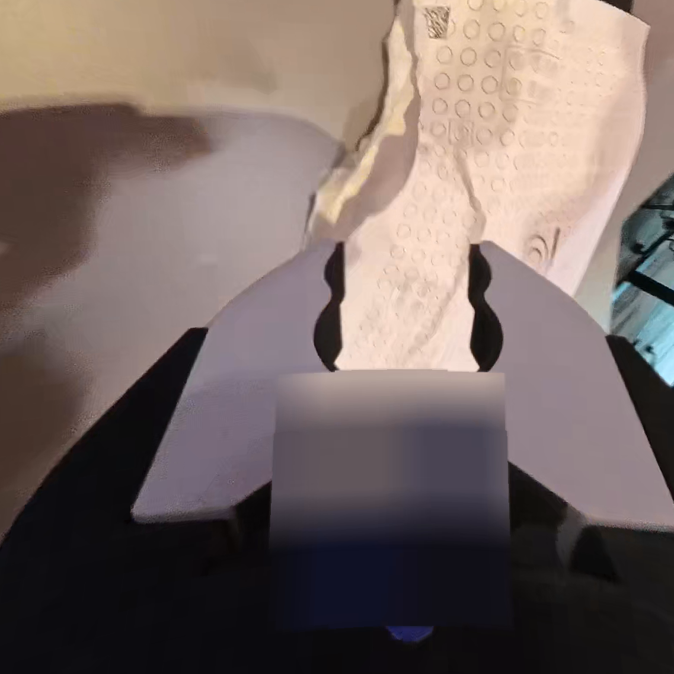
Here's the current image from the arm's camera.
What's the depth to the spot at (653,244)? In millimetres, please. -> Depth: 2461mm.
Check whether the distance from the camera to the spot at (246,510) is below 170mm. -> Yes
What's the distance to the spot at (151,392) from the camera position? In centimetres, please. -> That's 8.7cm.
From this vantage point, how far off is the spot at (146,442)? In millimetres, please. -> 79mm from the camera.
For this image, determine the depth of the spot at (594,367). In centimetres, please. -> Maybe 8.2cm.
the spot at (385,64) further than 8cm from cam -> Yes
